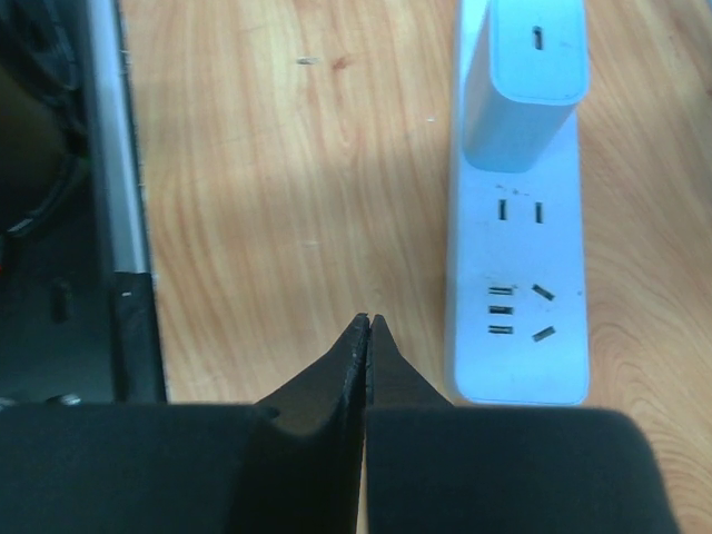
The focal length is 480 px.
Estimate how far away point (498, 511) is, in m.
0.030
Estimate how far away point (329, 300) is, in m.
0.181
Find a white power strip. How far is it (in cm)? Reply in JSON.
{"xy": [515, 299], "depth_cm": 15.7}
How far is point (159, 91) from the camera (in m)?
0.199
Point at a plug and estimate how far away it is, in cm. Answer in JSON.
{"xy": [528, 75], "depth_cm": 13.0}
